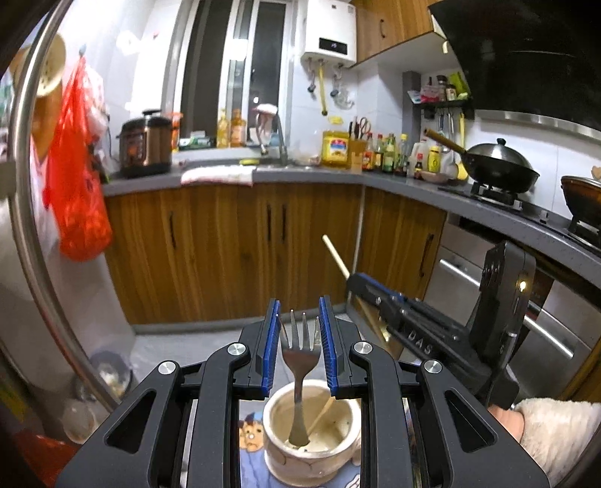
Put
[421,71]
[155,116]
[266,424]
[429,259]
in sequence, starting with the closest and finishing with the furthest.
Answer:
1. [266,424]
2. [429,259]
3. [155,116]
4. [421,71]

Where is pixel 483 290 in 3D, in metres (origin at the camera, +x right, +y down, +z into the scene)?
(0.158, 0.036, 0.152)

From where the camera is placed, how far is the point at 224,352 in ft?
0.245

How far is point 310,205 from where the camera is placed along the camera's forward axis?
968 millimetres

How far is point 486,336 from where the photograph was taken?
0.344 ft

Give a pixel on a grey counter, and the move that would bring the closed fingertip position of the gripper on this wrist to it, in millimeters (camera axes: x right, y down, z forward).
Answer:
(301, 176), offset (1, -317, 756)

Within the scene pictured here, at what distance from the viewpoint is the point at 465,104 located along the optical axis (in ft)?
2.566

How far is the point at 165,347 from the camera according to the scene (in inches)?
36.83

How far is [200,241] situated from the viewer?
0.880 metres

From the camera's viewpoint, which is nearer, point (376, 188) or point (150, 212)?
point (150, 212)

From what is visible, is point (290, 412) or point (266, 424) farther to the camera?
point (290, 412)

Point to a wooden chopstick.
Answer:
(319, 415)

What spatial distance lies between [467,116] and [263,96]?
128.6 centimetres

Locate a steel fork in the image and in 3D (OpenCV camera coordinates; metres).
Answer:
[299,360], at (-0.001, 0.061, 0.116)

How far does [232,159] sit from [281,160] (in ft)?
1.010

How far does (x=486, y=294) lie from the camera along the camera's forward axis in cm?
13.6

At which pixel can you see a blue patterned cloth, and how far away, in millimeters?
(250,436), 238 millimeters

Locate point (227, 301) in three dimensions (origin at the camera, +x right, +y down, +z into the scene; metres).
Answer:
(-0.342, 0.251, 1.028)

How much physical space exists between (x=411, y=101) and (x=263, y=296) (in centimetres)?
140.6

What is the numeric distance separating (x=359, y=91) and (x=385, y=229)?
107.8 cm

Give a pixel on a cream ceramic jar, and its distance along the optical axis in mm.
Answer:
(312, 447), 216 mm

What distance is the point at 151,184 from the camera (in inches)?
28.14
